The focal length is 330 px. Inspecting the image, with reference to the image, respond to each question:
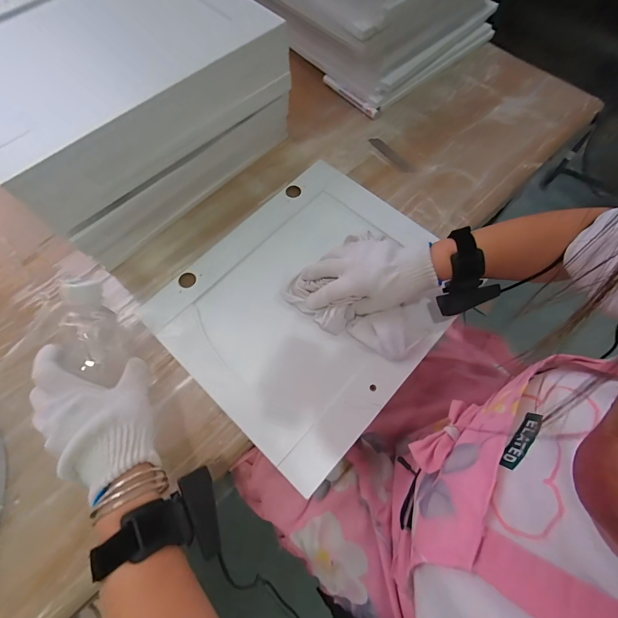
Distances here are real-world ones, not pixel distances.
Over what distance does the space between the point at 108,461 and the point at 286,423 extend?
0.640 feet

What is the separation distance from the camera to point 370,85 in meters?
0.595

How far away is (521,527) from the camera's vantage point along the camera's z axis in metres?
0.210

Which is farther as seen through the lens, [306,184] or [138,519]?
[306,184]

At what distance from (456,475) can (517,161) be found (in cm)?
53.9

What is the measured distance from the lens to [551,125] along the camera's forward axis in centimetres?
58.9

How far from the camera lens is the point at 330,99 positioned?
64.4cm

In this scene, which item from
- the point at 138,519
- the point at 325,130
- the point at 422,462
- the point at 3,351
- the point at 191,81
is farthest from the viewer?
the point at 325,130

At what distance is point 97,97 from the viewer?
1.682ft

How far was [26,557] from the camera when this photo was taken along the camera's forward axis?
0.367 m

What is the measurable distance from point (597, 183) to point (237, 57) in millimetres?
1617

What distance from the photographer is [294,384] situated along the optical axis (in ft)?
1.387

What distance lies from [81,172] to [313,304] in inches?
12.70

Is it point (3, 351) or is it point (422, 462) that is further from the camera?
point (3, 351)

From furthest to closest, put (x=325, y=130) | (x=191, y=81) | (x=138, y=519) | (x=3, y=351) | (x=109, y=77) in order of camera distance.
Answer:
1. (x=325, y=130)
2. (x=109, y=77)
3. (x=3, y=351)
4. (x=191, y=81)
5. (x=138, y=519)

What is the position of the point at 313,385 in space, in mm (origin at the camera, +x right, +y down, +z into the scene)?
(6, 99, 424)

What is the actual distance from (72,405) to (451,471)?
337 mm

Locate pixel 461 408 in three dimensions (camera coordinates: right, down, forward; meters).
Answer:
(0.167, 0.109, 0.357)

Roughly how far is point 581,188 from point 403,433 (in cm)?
152.2

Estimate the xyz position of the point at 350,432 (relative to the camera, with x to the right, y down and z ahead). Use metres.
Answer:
(0.051, 0.152, 0.402)

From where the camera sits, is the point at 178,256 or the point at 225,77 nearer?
the point at 225,77

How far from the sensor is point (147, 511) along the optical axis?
0.261 m

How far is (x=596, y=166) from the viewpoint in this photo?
4.403 feet
